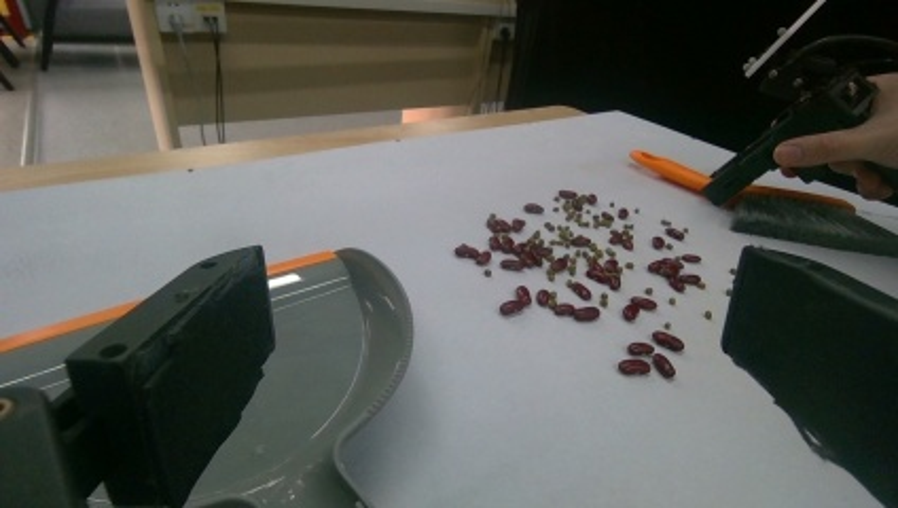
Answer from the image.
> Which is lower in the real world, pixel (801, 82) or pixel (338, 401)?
pixel (338, 401)
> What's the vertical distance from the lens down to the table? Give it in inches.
6.5
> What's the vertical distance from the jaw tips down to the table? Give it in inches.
4.2
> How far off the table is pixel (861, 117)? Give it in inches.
4.1
